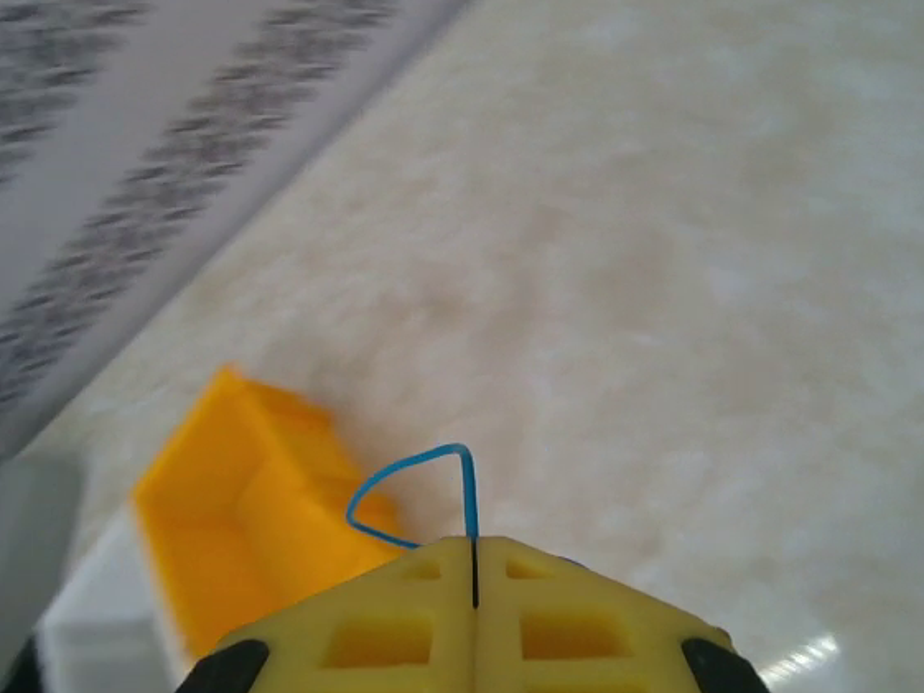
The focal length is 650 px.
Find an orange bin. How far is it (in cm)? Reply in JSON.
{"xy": [241, 501], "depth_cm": 48.1}
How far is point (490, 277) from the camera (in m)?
0.42
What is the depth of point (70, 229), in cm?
55.1
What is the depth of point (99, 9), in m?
0.43
